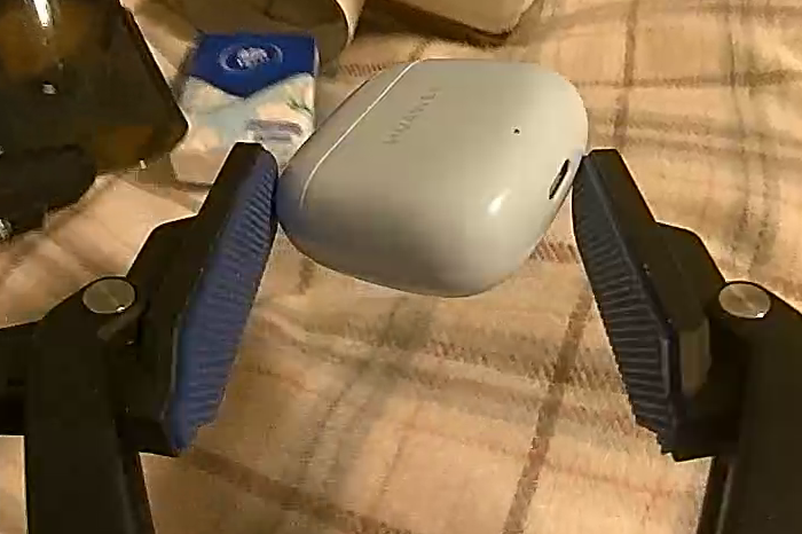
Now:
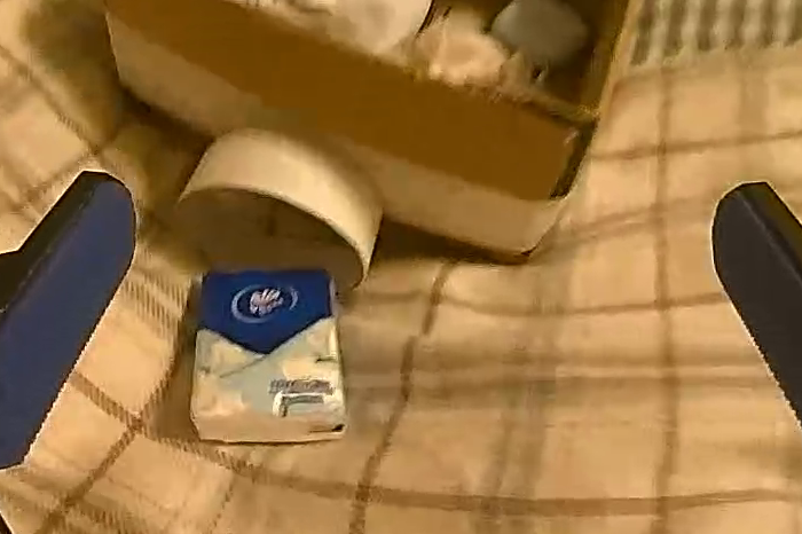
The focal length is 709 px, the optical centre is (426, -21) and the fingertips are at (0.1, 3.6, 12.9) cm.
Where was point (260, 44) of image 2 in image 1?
out of view
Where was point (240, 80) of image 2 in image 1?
out of view
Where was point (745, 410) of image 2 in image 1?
[693, 173]
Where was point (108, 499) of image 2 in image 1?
[80, 232]
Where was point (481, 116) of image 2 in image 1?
out of view
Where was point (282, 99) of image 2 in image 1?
out of view
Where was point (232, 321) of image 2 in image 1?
[218, 71]
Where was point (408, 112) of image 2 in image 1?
out of view
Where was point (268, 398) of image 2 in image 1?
[241, 133]
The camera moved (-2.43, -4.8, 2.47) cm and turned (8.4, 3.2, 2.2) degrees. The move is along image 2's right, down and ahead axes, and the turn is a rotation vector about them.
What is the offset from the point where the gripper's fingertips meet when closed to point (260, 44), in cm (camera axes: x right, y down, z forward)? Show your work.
In image 1: out of view, so can't triangulate
Depth ≈ 26.0 cm
Right of the camera = (x - centre x) · depth / focal length = (260 - 426) · 26.0 / 709 = -6.1 cm
Down from the camera = (y - centre y) · depth / focal length = (44 - (-21)) · 26.0 / 709 = 2.4 cm
From the fingertips = (right, down, depth) - fingertips = (-6.1, 2.4, 26.0) - (0.1, 3.6, 12.9) = (-6.2, -1.2, 13.1) cm
Is that point where the fingertips would close? no
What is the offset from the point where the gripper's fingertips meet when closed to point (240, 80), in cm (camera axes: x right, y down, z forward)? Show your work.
In image 1: out of view, so can't triangulate
Depth ≈ 27.4 cm
Right of the camera ≈ -7.4 cm
Down from the camera ≈ 4.1 cm
From the fingertips = (right, down, depth) - fingertips = (-7.4, 4.1, 27.4) - (0.1, 3.6, 12.9) = (-7.5, 0.5, 14.5) cm
Is that point where the fingertips would close? no
